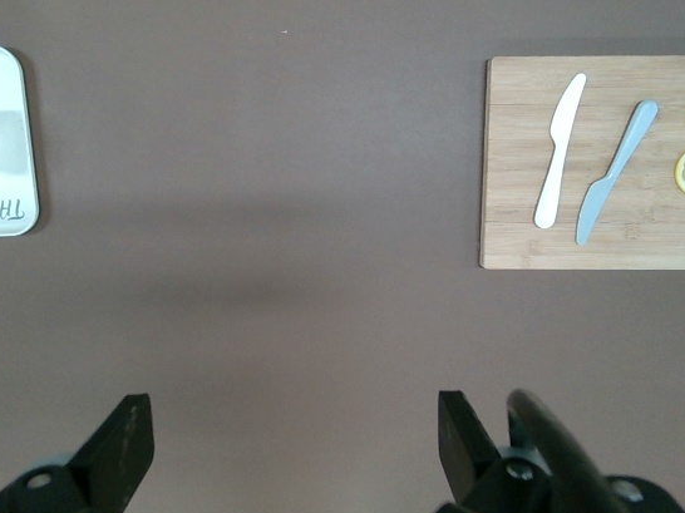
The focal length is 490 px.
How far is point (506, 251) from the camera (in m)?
0.56
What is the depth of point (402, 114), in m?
0.55
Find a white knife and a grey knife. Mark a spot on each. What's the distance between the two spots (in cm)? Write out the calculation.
White knife: pixel (570, 100), depth: about 53.1 cm
Grey knife: pixel (642, 117), depth: about 52.8 cm
Offset across the image: about 8.1 cm
Depth offset = 53.1 - 52.8 = 0.3 cm
Straight-line distance = sqrt(offset across the image^2 + depth offset^2) = sqrt(8.1^2 + 0.3^2) = 8.1 cm
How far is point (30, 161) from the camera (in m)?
0.57
